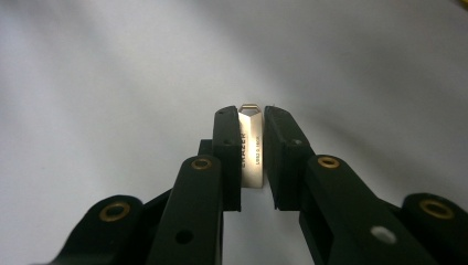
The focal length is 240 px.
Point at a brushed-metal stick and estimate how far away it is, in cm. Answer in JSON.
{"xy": [253, 146], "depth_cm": 9.7}
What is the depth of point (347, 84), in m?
0.105
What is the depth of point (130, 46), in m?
0.145
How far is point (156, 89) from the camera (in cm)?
13.3
